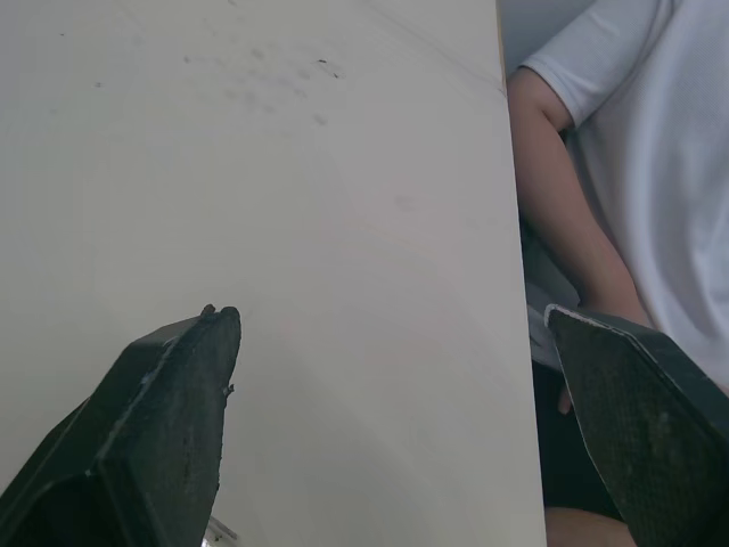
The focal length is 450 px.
Q: Let me know the depth of point (319, 79).
A: 24.2 centimeters
Q: Less than 20 centimeters between the lens and point (702, 280)? (Y/N)
A: N
Q: From point (319, 79), how far is point (67, 500)?
A: 23.0 centimeters
Q: which is nearer, point (272, 56) or point (601, 206)
A: point (272, 56)
